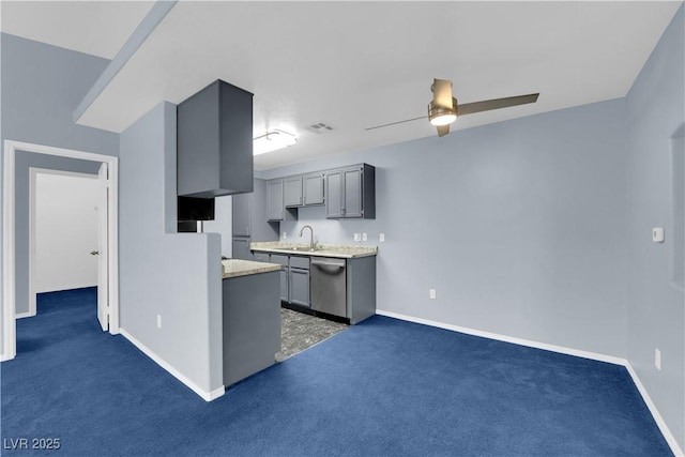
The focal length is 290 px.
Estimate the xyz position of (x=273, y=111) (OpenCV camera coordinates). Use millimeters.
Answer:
(-683, -1154, 2895)

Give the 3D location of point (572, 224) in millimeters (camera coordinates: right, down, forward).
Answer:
(2253, -42, 2873)

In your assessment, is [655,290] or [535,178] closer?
[655,290]

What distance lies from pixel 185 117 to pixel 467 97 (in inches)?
97.8

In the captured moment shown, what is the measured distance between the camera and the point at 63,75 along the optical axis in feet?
10.0

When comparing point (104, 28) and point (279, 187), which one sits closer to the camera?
point (104, 28)

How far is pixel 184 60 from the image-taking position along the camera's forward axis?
1.94 metres

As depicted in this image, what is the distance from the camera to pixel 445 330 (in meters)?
3.62

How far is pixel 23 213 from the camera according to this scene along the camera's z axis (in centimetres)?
417

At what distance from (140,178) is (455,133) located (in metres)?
3.53

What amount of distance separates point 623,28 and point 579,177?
1.46 meters

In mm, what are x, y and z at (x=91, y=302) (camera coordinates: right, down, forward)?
(-4277, 1258, 4988)

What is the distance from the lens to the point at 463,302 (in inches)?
139

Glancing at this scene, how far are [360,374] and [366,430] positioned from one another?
27.7 inches

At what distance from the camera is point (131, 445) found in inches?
67.1

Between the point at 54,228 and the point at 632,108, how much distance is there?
9.01 m

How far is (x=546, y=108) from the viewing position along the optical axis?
2898 millimetres

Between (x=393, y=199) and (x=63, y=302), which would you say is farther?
(x=63, y=302)

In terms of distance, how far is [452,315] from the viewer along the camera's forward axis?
3.62m

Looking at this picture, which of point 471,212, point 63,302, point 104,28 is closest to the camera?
point 104,28

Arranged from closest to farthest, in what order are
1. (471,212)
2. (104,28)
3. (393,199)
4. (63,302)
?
(104,28) < (471,212) < (393,199) < (63,302)

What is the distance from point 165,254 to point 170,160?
2.72 ft

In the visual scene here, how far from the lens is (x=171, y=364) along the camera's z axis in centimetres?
254
